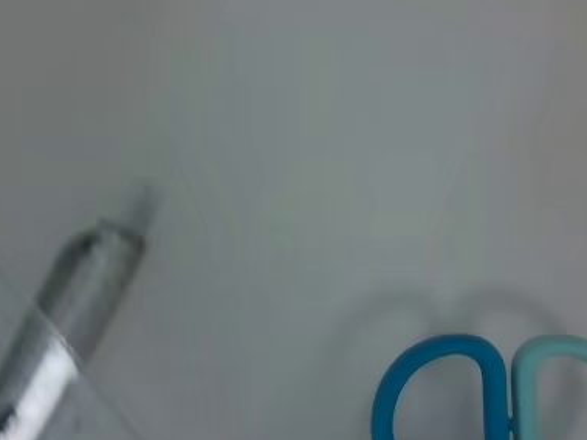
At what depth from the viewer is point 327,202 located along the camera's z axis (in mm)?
210

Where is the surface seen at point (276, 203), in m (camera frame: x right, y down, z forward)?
(-0.004, -0.004, 0.211)

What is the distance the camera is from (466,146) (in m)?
0.211

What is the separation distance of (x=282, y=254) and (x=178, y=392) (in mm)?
38

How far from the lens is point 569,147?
0.210 m

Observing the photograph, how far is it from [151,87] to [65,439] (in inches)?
3.17

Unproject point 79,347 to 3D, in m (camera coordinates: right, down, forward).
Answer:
(-0.047, 0.028, 0.206)

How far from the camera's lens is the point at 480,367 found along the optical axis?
20.0 centimetres

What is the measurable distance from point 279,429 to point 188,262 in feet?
0.137

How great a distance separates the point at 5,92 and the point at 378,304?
0.099 m

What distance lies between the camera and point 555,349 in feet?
0.662

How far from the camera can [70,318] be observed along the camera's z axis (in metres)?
0.205

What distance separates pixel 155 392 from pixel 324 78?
80 millimetres

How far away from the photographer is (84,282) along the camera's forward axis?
20.5cm

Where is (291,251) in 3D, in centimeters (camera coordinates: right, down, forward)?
(0.0, 0.7, 20.9)

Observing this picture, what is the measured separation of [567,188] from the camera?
0.683ft

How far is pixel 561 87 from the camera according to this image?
0.212m

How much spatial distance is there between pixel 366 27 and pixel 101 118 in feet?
0.211
